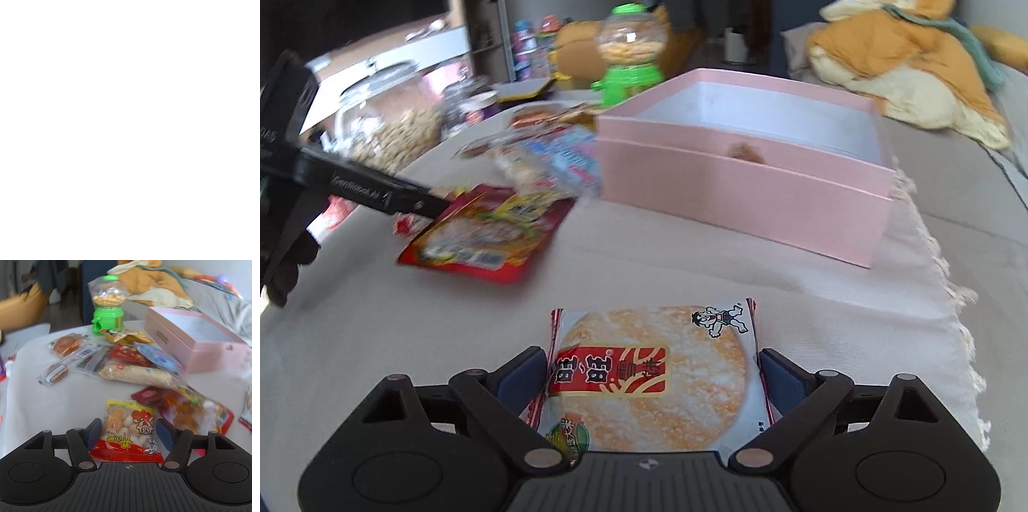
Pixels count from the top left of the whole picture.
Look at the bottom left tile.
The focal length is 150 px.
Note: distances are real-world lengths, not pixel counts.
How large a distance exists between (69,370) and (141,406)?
0.14 m

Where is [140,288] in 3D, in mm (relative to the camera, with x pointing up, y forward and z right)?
(728, 910, 108)

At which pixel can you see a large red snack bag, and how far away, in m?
(192, 413), 0.156 m

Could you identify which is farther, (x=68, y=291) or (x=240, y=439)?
(x=68, y=291)

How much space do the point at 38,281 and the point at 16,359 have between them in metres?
1.23

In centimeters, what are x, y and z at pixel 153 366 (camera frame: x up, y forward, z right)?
(3.0, 21.7, 4.1)

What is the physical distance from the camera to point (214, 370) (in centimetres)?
26.1

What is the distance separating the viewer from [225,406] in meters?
0.19

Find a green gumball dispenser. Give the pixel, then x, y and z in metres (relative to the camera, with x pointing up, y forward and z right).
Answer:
(107, 304), at (0.185, 0.293, -0.042)

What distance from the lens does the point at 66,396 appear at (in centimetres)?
18.9

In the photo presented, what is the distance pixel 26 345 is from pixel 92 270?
56.45 inches

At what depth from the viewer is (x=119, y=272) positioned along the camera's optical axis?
1.03m

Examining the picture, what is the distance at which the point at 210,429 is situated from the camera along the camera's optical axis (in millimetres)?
140

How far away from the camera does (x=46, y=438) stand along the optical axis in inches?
3.05

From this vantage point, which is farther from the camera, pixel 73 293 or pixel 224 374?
pixel 73 293

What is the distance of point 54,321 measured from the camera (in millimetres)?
1876

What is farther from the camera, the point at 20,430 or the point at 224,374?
the point at 224,374

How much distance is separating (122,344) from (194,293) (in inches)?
44.85

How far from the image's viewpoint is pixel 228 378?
24.7 cm
